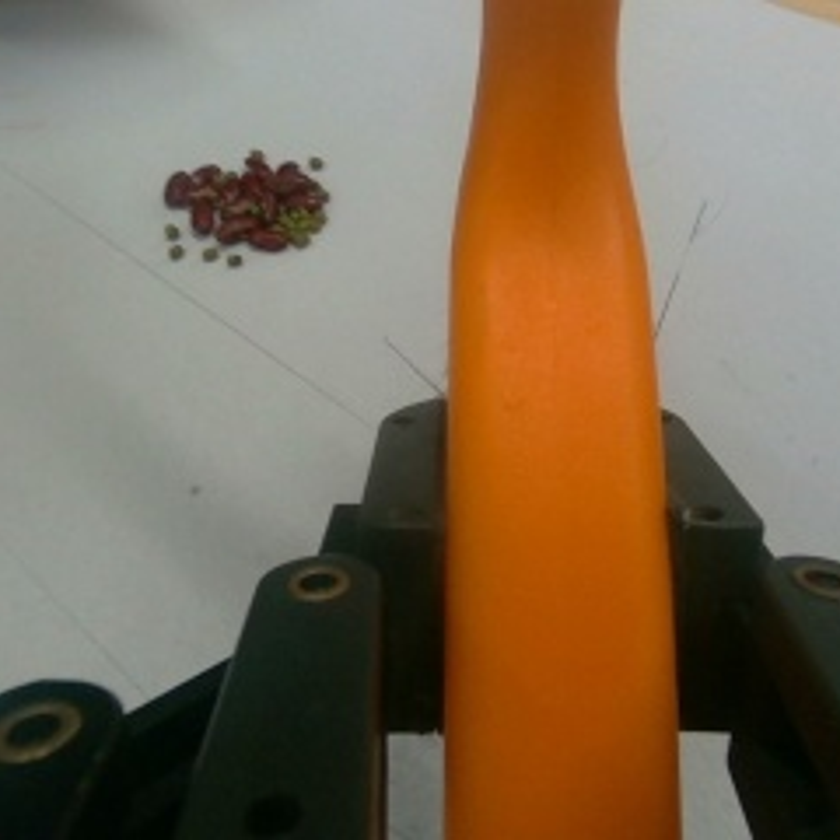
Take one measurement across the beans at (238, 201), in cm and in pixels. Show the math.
Actual size ~ 6.1 cm
Edges: (166, 201), (327, 201)
Size in pixels = 327 - 166 = 161 px
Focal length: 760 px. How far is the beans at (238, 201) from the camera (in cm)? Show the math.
Distance from the camera = focal length * actual size / size in pixels = 760 * 6.1 / 161 = 28.8 cm
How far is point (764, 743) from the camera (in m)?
0.071
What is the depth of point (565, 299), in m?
0.087
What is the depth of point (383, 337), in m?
0.246
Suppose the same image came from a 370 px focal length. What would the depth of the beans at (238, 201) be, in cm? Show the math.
Distance from the camera = focal length * actual size / size in pixels = 370 * 6.1 / 161 = 14.0 cm
